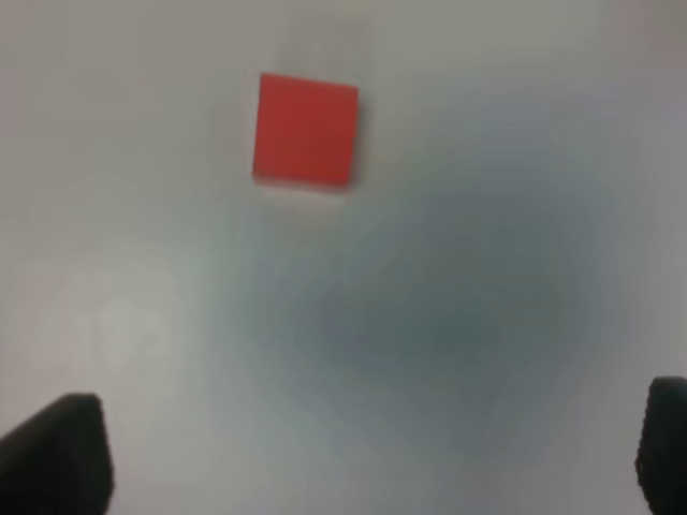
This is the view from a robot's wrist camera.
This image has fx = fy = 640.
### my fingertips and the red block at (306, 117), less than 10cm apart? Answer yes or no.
No

